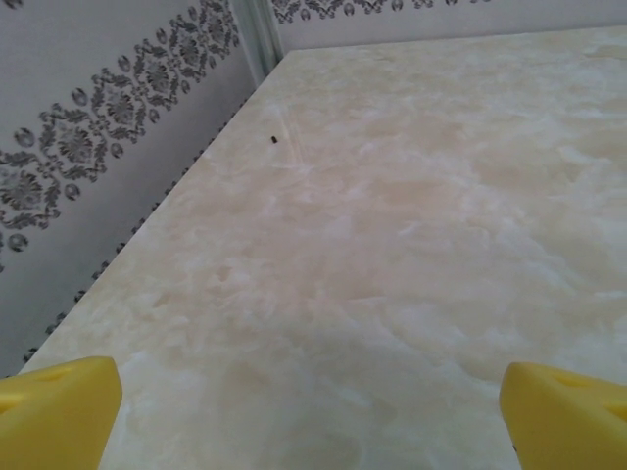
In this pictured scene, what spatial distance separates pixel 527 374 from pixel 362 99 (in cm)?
36.2

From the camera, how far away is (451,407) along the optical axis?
0.617 ft

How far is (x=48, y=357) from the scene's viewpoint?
10.66 inches

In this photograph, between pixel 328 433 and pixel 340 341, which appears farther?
pixel 340 341

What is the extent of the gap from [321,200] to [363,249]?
6.5 cm

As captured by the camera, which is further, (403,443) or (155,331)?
(155,331)

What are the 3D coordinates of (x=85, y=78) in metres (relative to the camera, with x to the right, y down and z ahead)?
(-0.193, -0.139, 0.332)

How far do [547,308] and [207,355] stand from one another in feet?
0.655

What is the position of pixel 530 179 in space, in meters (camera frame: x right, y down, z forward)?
(0.160, -0.042, 0.273)

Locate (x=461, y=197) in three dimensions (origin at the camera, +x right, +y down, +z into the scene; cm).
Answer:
(11.2, -3.0, 27.8)

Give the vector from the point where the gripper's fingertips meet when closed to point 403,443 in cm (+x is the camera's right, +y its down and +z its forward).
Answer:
(4.5, 6.4, 8.9)

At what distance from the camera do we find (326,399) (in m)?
0.206

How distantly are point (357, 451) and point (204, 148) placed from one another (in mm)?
386

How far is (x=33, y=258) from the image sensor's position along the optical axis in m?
0.301

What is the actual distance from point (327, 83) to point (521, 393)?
1.370 ft

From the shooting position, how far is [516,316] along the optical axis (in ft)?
0.690

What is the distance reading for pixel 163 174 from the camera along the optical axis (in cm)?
41.6

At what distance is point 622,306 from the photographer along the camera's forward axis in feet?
0.656

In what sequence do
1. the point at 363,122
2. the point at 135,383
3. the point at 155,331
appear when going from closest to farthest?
the point at 135,383
the point at 155,331
the point at 363,122

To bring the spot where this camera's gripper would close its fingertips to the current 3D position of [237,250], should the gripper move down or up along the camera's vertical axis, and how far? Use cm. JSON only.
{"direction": "up", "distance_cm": 2.5}

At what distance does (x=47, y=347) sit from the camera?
27.8 centimetres

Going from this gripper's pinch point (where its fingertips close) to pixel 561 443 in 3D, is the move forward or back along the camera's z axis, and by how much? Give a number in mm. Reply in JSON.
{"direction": "back", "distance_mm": 21}

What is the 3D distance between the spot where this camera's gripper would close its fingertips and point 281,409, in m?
0.128

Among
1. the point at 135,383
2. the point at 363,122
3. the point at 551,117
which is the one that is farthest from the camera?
the point at 363,122

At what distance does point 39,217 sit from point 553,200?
1.255 ft

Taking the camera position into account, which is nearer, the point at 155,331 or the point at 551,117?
the point at 155,331

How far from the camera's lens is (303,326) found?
0.783 ft
